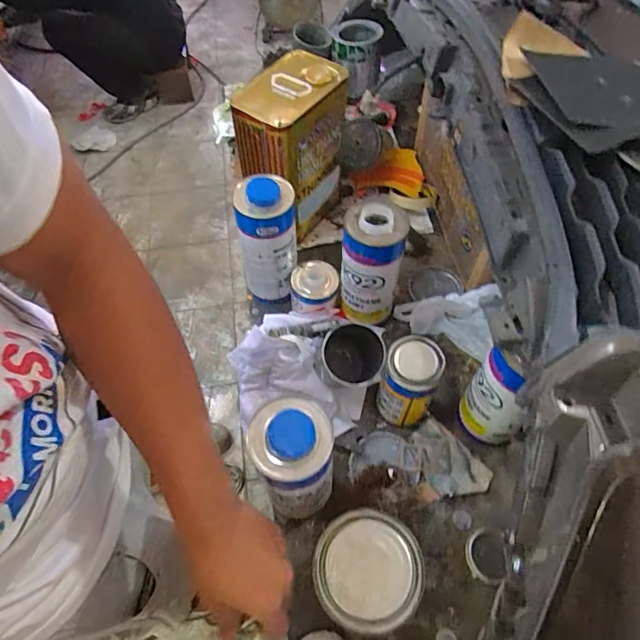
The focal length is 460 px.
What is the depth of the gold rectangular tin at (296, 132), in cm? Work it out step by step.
Opposite edges: (314, 55), (298, 240)
Physical size ≈ 30.8 cm
Size in pixels = sqrt((314 - 298)^2 + (240 - 55)^2) = 186 px
Distance = focal length * physical size / size in pixels = 460 * 30.8 / 186 = 76.2 cm
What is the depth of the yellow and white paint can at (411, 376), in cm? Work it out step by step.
Opposite edges: (421, 336), (397, 426)
Physical size ≈ 12.2 cm
Size in pixels = sqrt((421 - 397)^2 + (426 - 336)^2) = 93 px
Distance = focal length * physical size / size in pixels = 460 * 12.2 / 93 = 60.3 cm
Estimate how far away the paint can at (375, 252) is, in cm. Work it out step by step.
Opposite edges: (383, 198), (355, 323)
Physical size ≈ 18.3 cm
Size in pixels = sqrt((383 - 355)^2 + (323 - 198)^2) = 128 px
Distance = focal length * physical size / size in pixels = 460 * 18.3 / 128 = 65.8 cm
